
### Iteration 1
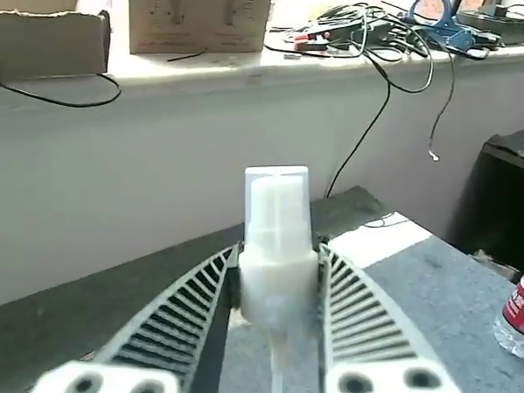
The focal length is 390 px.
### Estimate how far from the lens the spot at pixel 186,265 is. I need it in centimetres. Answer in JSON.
{"estimate_cm": 56.6}

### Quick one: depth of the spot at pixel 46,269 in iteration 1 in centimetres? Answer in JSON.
{"estimate_cm": 47.2}


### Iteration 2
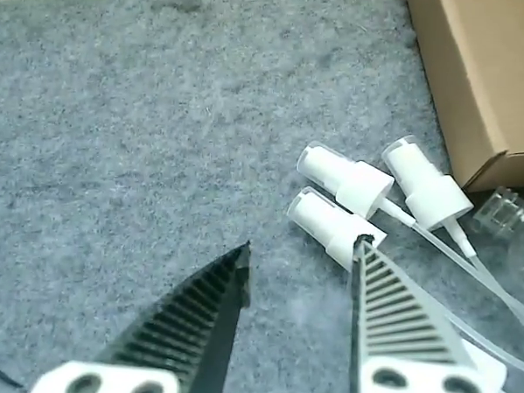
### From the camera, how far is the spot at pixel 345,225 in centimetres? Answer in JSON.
{"estimate_cm": 16.6}

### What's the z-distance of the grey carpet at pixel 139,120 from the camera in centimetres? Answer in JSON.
{"estimate_cm": 22.1}

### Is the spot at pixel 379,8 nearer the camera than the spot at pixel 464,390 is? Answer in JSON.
{"estimate": false}

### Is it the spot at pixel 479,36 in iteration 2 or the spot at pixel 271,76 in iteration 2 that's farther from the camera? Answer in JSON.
{"estimate": "spot at pixel 271,76 in iteration 2"}

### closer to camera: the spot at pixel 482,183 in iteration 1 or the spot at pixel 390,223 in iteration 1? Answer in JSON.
{"estimate": "spot at pixel 390,223 in iteration 1"}


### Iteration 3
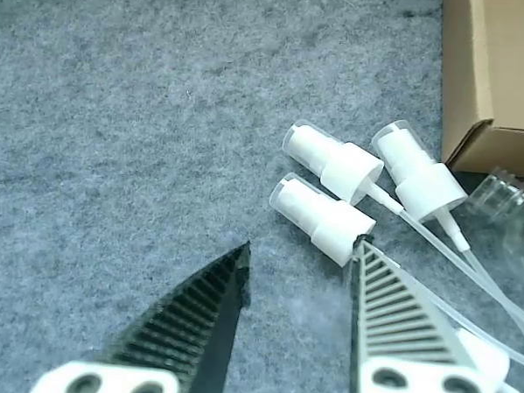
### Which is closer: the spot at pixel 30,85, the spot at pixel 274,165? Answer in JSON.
{"estimate": "spot at pixel 274,165"}

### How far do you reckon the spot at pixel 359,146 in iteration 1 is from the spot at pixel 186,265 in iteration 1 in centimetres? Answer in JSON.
{"estimate_cm": 41.2}

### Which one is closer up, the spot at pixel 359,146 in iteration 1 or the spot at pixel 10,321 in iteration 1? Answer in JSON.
{"estimate": "spot at pixel 10,321 in iteration 1"}


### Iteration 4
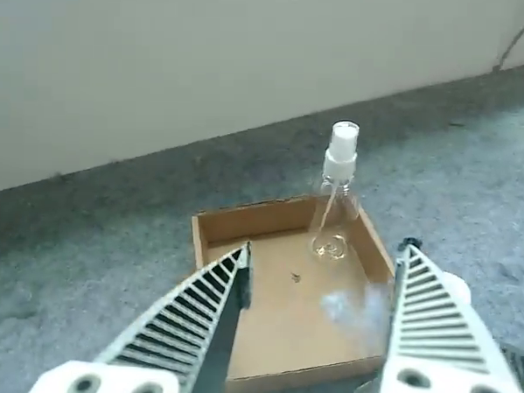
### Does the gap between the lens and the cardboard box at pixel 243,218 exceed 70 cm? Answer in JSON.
{"estimate": false}

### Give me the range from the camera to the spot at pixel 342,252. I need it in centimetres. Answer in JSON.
{"estimate_cm": 36.0}


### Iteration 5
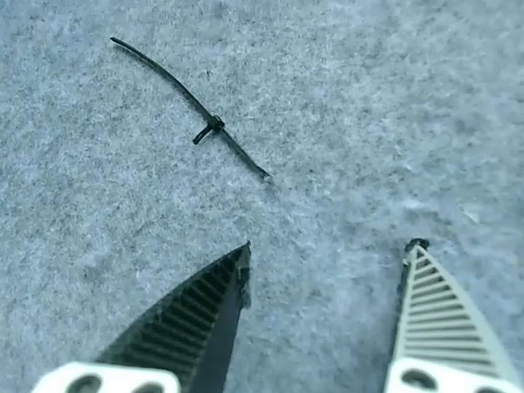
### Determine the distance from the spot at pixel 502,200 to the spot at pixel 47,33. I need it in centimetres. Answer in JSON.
{"estimate_cm": 22.1}

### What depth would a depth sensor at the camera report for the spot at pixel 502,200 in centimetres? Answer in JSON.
{"estimate_cm": 11.6}

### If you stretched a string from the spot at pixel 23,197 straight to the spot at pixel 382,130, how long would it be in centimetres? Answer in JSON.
{"estimate_cm": 16.6}

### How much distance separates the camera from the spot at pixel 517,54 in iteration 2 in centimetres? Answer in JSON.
{"estimate_cm": 15.7}


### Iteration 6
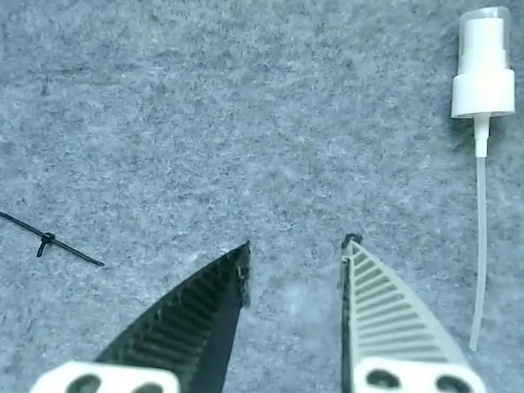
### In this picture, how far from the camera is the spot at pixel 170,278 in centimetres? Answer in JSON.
{"estimate_cm": 20.6}

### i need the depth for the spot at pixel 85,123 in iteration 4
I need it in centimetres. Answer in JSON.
{"estimate_cm": 43.4}

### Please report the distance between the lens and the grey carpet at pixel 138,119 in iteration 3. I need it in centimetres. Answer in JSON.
{"estimate_cm": 20.5}

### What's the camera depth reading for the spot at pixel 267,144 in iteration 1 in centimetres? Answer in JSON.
{"estimate_cm": 61.0}

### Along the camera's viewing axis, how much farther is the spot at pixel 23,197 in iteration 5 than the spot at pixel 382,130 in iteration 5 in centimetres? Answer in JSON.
{"estimate_cm": 5.7}

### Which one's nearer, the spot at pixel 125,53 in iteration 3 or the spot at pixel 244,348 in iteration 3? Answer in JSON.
{"estimate": "spot at pixel 244,348 in iteration 3"}

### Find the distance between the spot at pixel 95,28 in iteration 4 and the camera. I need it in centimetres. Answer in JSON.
{"estimate_cm": 37.8}

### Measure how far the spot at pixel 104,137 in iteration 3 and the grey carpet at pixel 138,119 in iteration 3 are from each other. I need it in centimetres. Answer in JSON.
{"estimate_cm": 2.0}

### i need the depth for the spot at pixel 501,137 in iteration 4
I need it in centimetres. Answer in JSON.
{"estimate_cm": 47.6}

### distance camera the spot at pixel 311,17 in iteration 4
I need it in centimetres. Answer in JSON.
{"estimate_cm": 46.0}

